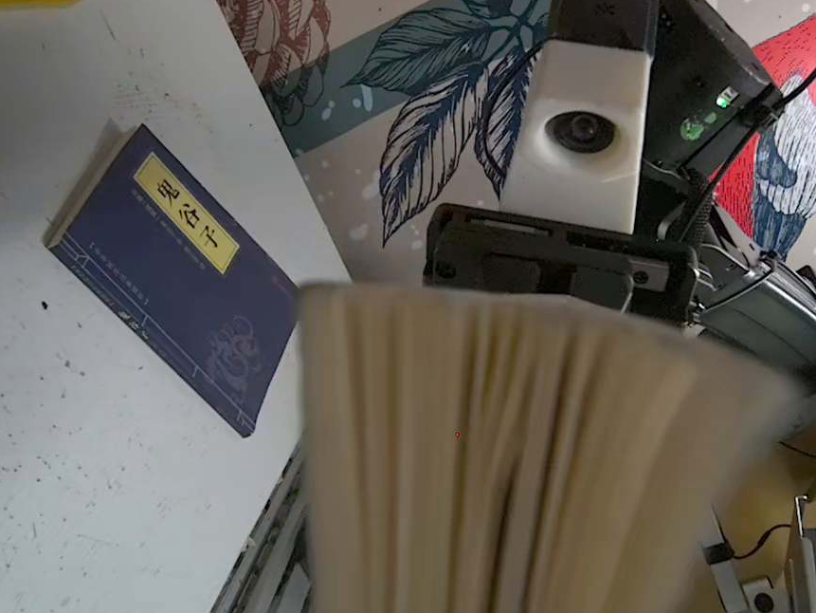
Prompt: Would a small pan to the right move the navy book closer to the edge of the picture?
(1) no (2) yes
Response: (2)

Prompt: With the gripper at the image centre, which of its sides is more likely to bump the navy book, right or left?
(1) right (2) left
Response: (2)

